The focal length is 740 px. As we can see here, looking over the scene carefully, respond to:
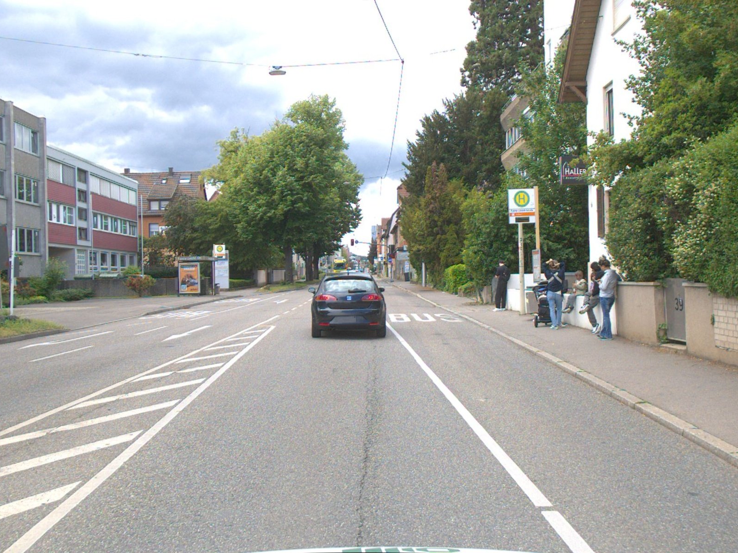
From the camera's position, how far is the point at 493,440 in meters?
6.36

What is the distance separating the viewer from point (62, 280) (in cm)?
5174

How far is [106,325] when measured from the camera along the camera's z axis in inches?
928

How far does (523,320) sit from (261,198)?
162 feet

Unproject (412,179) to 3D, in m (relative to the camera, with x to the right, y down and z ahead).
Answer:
(3.27, -7.01, 56.31)

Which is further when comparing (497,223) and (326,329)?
(497,223)

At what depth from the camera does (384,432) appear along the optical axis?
22.1 feet

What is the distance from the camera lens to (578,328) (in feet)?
53.8

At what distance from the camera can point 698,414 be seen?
7.17m

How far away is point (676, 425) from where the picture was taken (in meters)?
7.01

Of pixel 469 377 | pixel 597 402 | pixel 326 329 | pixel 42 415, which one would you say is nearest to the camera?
pixel 42 415

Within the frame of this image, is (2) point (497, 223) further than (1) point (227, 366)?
Yes

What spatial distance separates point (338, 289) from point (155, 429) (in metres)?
9.67

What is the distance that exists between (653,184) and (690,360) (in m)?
3.00

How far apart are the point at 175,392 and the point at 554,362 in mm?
6073

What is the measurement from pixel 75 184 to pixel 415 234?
2919 cm

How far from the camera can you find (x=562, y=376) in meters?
10.4

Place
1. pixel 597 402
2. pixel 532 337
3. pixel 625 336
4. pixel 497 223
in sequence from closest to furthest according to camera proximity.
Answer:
1. pixel 597 402
2. pixel 625 336
3. pixel 532 337
4. pixel 497 223

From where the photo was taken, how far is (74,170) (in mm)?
59457

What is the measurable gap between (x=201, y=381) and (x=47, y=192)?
154 feet

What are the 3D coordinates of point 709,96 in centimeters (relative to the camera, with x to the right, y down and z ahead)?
(570, -289, 1252)

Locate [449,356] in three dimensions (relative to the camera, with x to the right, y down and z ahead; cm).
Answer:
(134, 129, 1248)
